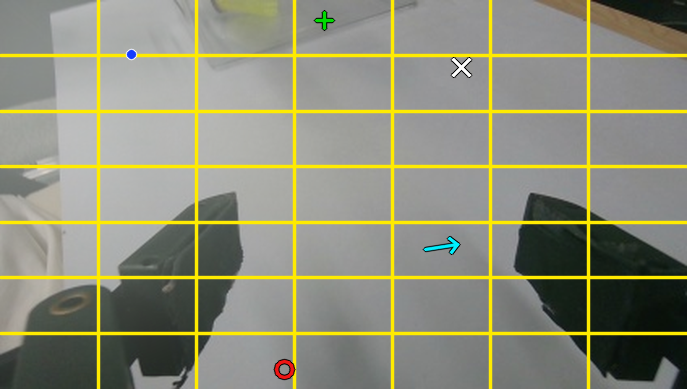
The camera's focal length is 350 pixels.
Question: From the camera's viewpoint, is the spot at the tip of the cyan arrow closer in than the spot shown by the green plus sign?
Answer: yes

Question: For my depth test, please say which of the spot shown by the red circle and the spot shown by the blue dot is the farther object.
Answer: the spot shown by the blue dot

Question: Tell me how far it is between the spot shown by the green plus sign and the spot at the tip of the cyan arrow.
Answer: 30.8 centimetres

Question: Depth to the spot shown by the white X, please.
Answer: 31.9 centimetres

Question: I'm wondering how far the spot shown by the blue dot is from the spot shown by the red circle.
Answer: 37.8 centimetres

